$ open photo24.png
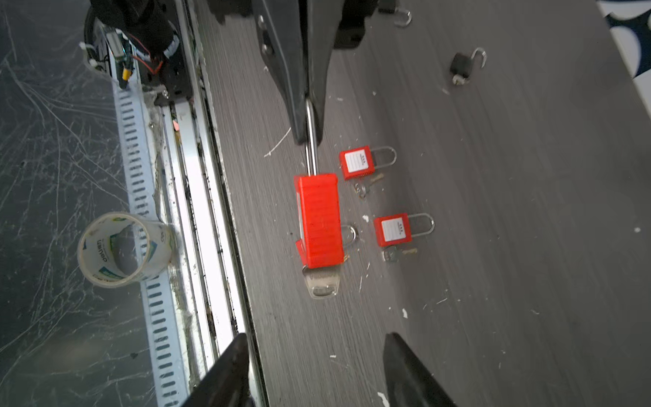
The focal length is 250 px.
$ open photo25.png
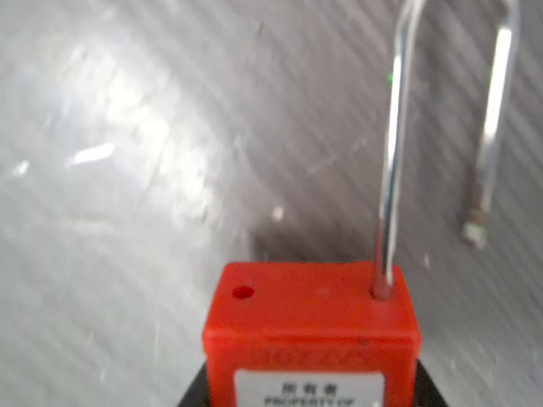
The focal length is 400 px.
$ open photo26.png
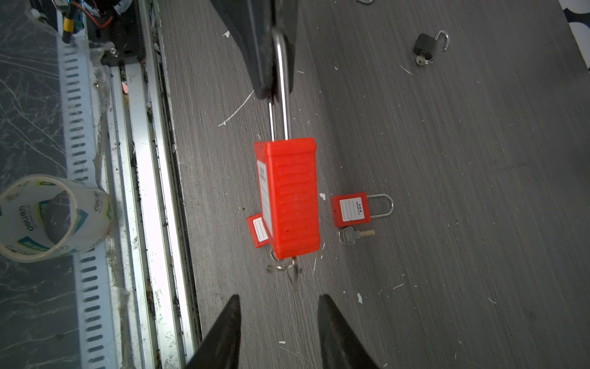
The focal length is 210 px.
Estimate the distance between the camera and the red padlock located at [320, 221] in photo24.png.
12.5 cm.

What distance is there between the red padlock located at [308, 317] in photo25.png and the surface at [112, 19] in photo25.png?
6.5 cm.

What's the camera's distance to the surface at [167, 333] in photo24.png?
33.1 cm.

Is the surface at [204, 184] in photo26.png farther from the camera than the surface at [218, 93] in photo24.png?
No.

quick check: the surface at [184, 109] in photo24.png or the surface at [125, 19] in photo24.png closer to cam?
The surface at [125, 19] in photo24.png.

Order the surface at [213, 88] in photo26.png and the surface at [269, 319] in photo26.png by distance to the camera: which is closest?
The surface at [269, 319] in photo26.png.

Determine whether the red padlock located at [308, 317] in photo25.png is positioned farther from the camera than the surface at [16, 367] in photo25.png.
No.

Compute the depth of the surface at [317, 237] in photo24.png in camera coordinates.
12.5 cm.

